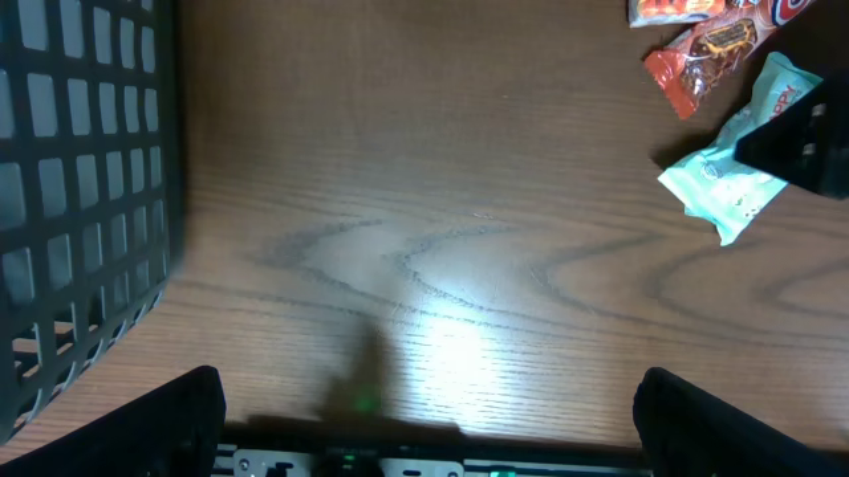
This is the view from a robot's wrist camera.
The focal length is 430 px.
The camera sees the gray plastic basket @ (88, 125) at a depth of 21.5 cm.
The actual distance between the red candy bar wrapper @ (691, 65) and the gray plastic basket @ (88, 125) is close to 36.9 cm.
